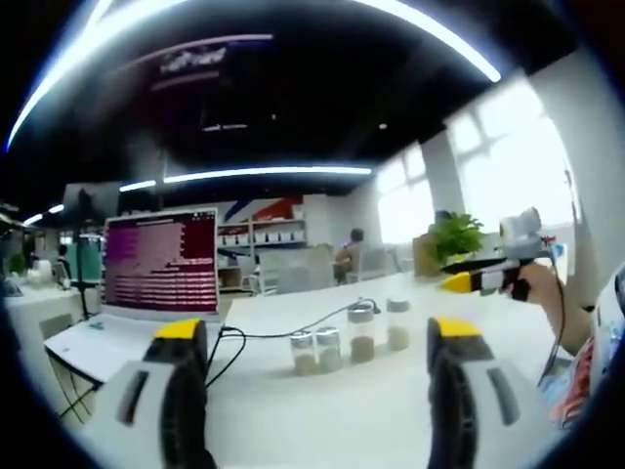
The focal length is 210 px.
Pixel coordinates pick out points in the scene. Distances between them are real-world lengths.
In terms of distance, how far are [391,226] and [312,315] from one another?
12.323ft

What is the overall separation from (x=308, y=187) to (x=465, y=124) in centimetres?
424.7

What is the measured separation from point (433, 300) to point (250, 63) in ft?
7.858

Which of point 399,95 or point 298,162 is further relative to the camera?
point 298,162

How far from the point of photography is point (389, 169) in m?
4.024

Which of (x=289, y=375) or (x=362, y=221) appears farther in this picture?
(x=362, y=221)

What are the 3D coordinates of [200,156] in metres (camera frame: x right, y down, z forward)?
(-2.121, -1.354, 3.050)

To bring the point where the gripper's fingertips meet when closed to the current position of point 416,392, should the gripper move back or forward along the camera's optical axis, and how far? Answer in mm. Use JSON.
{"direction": "forward", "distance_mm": 104}

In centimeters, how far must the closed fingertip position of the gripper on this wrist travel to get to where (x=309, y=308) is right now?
76.8

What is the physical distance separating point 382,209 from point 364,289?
3.600 m

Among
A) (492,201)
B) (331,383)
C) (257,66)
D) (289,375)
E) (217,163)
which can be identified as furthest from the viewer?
(217,163)

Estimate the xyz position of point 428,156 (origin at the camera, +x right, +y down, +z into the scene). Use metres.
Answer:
(1.802, -1.236, 2.840)

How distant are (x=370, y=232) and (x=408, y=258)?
3685 millimetres

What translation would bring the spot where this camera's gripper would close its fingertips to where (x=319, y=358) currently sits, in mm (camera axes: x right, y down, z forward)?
(5, 207, 237)

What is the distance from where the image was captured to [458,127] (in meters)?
2.142

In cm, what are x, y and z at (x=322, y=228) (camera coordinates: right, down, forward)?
(11.3, -10.6, 544.5)

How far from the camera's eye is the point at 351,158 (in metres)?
4.091

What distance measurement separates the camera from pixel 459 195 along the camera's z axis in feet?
7.741

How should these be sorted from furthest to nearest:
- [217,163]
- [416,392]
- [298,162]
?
[298,162], [217,163], [416,392]

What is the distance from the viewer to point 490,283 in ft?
0.666

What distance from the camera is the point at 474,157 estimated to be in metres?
2.017

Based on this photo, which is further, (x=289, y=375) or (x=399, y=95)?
(x=399, y=95)

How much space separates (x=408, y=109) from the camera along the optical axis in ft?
8.185

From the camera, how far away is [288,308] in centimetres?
86.9

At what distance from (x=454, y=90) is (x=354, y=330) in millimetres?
3197

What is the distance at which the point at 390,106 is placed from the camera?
7.828 feet

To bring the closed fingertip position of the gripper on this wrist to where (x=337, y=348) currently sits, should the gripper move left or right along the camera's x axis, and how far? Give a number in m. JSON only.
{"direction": "right", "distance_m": 0.040}
